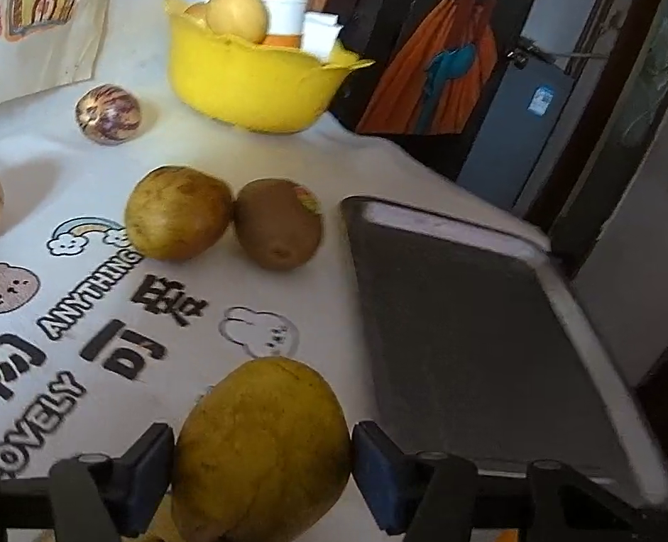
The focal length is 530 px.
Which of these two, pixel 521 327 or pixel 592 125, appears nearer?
pixel 521 327

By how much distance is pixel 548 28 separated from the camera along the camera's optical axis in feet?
6.825

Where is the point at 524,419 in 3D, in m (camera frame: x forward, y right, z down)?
(0.288, 0.114, 0.085)

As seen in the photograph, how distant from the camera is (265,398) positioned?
0.123 m

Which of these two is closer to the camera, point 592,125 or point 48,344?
point 48,344

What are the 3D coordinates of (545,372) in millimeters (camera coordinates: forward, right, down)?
(334, 145, 66)

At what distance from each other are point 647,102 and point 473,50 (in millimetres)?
1389

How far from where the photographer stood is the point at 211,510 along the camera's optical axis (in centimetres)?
10.7

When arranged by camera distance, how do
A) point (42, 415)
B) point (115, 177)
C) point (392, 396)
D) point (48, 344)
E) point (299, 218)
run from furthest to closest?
point (115, 177), point (299, 218), point (392, 396), point (48, 344), point (42, 415)

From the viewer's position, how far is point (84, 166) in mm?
342

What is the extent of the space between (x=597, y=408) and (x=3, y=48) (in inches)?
18.57

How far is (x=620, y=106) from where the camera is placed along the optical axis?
2.048 m

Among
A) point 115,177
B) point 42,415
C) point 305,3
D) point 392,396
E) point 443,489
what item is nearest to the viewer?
point 443,489

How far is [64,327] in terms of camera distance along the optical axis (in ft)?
0.705

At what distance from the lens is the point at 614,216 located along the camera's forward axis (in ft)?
5.085

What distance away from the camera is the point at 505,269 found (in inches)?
17.21

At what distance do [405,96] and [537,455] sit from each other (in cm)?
89.7

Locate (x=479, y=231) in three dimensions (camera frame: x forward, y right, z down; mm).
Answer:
(456, 130, -36)

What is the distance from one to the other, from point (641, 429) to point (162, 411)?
0.293 meters

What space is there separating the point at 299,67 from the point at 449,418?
12.78 inches

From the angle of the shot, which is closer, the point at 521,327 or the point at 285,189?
the point at 285,189

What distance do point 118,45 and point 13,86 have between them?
6.16 inches

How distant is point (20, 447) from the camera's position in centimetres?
15.8
